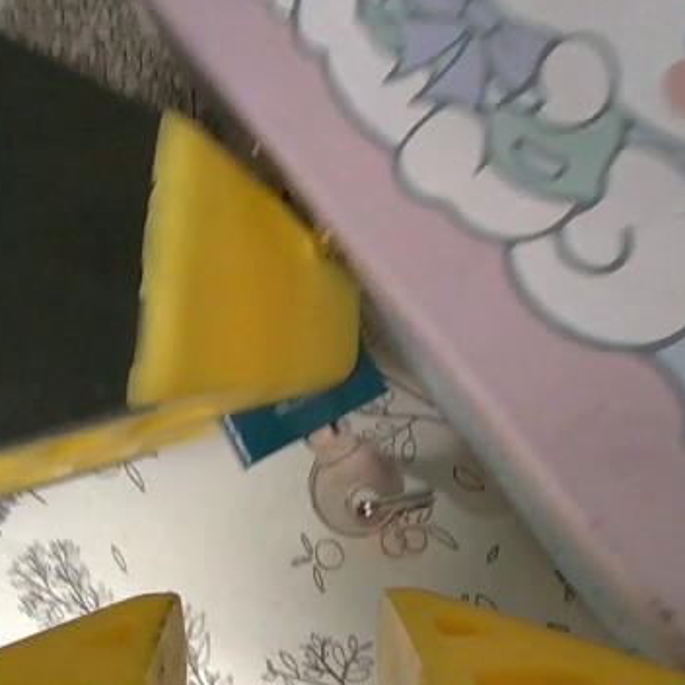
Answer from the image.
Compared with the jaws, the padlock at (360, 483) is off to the right.
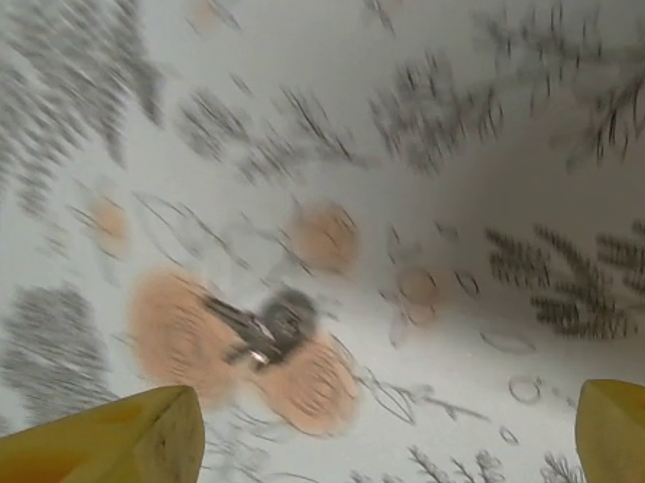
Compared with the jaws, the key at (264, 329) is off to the left.
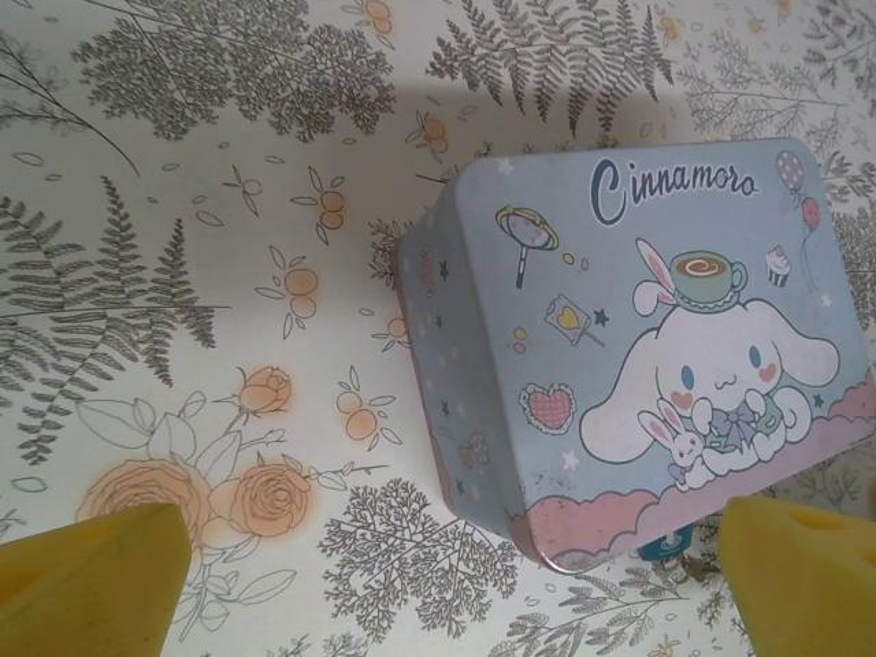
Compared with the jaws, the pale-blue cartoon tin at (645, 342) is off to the right.
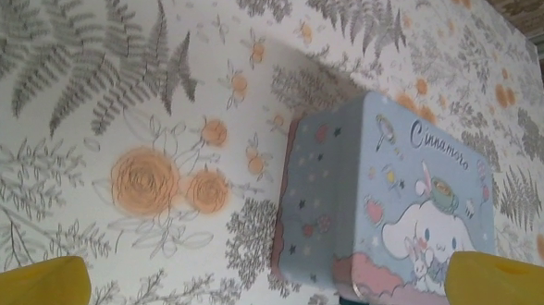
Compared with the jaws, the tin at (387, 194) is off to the right.
